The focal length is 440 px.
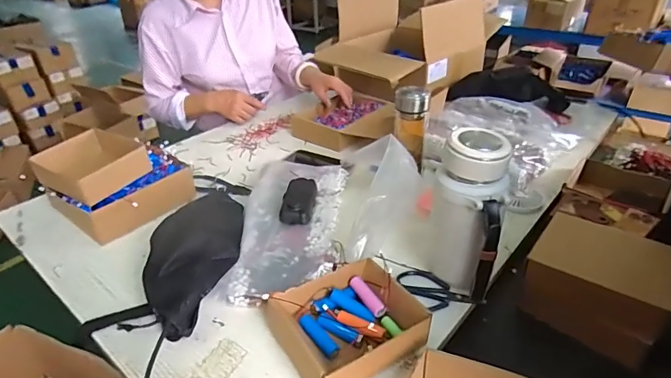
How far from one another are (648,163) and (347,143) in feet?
2.172

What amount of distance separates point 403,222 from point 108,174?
50.4 cm

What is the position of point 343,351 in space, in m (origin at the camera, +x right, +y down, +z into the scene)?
(0.010, 0.201, 0.541)

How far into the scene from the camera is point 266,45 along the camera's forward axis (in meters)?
1.238

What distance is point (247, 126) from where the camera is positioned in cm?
118.4

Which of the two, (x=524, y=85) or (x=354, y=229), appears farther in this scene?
(x=524, y=85)

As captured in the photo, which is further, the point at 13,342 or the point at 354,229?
the point at 13,342

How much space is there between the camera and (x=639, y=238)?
612mm

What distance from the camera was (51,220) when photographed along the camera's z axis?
82.0 cm

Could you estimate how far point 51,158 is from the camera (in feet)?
2.655

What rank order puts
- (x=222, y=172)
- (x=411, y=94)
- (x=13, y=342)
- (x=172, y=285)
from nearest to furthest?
(x=172, y=285) → (x=13, y=342) → (x=411, y=94) → (x=222, y=172)

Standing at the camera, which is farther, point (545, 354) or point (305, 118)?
point (305, 118)

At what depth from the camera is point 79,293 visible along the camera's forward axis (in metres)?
0.653

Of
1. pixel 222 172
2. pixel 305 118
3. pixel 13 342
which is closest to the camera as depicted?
pixel 13 342

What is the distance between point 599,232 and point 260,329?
0.499m

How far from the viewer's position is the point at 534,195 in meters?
0.831

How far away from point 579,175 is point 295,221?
0.633 meters

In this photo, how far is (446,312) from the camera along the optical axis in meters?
0.607

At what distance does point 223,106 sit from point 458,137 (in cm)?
75.4

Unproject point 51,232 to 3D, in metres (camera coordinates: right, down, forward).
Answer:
(-0.514, 0.079, 0.792)

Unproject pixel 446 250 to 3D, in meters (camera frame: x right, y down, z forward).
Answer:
(0.158, 0.088, 0.625)

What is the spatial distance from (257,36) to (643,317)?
3.549 ft

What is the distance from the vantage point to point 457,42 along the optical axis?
1226mm
